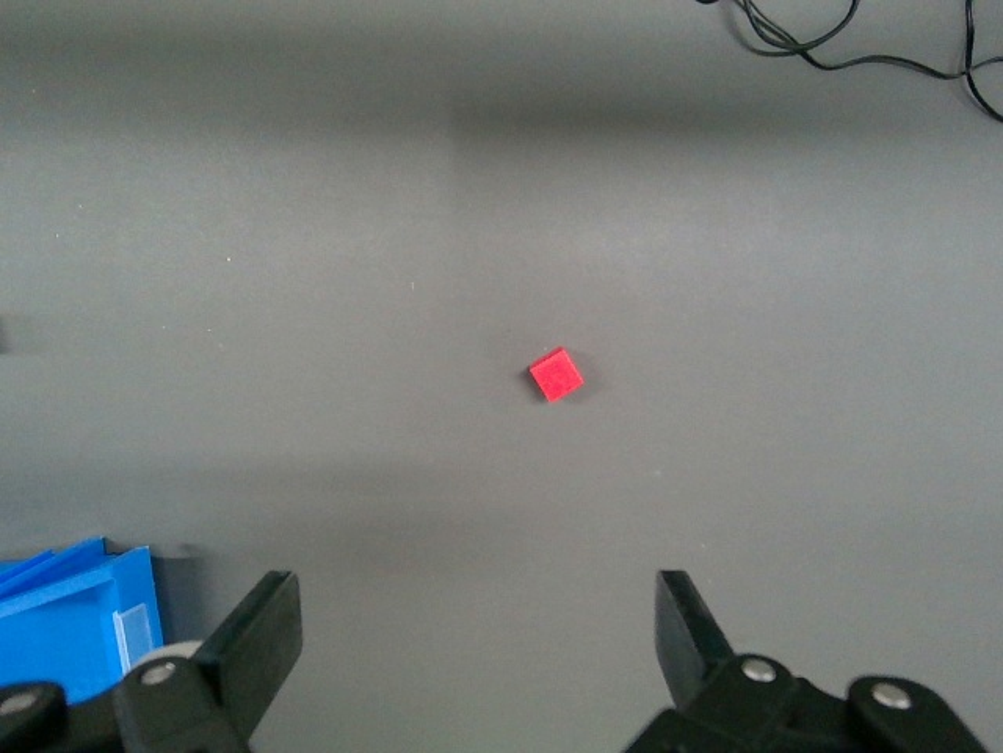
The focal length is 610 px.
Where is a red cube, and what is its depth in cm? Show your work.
Location: (555, 372)
Opposite edges: (545, 357), (567, 393)
Apparent size = √((567 - 545)² + (393 - 357)²) = 42 px
Physical size ≈ 3.9 cm
Distance from the camera = focal length × physical size / apparent size = 610 × 3.9 / 42 = 56.6 cm
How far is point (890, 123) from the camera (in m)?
0.540
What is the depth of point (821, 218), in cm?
55.1
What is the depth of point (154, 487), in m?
0.595
